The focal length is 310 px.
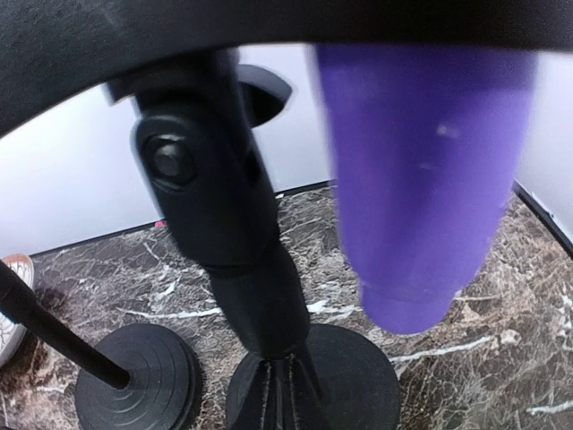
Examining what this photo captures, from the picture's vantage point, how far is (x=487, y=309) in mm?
183

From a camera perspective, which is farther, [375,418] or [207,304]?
[207,304]

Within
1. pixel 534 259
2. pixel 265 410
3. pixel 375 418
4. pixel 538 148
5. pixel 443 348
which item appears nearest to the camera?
pixel 265 410

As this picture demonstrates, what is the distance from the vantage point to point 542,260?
7.67 inches

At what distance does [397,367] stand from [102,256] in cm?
33.1

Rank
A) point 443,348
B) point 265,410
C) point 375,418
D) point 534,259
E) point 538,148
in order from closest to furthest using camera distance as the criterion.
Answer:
point 265,410 < point 375,418 < point 443,348 < point 534,259 < point 538,148

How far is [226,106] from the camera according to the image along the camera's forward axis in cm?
4.7

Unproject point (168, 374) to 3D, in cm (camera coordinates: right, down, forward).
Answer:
(-7.6, 11.0, 18.5)

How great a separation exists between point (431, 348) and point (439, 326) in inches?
0.72

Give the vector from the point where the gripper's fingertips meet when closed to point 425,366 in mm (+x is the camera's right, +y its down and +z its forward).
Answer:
(96, 47, 74)

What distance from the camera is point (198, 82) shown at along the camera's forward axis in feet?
0.14

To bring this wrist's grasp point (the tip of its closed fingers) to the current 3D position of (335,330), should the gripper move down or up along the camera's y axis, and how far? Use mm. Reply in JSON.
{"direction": "down", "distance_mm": 26}

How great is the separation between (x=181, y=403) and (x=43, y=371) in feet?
0.57

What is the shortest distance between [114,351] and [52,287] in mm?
181

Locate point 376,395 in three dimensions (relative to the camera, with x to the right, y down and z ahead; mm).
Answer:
(57, 105, 152)

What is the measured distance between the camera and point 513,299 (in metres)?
0.18

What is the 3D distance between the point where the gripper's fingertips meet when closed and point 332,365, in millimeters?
95

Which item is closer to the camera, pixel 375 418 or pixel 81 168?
pixel 375 418

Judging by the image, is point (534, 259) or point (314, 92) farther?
point (314, 92)

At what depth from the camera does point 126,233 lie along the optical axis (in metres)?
0.35

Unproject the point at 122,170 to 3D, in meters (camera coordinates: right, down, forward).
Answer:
(-0.184, -0.053, 0.329)

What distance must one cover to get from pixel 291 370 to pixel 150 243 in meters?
0.28

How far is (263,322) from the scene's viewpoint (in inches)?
3.01

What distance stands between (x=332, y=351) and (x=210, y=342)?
0.10 m

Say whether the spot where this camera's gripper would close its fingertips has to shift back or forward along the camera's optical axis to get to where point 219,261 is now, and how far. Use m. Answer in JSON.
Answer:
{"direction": "back", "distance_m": 0.033}

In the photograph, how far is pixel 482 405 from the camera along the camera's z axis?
0.445 ft

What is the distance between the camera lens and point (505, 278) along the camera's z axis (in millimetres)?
196
